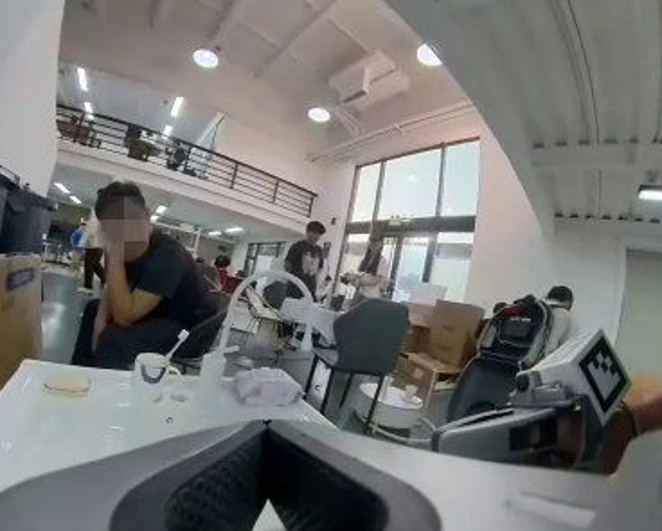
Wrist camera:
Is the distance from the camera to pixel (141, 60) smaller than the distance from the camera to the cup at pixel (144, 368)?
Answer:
no
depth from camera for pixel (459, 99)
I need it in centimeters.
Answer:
481.7 centimeters from the camera.
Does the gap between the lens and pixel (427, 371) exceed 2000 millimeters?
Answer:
yes
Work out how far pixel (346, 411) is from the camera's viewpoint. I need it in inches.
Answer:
It's 70.4 inches away.
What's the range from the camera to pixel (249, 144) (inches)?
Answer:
The depth is 249.5 inches.
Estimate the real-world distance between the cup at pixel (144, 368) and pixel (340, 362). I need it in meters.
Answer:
Around 1.066 meters, point to point.
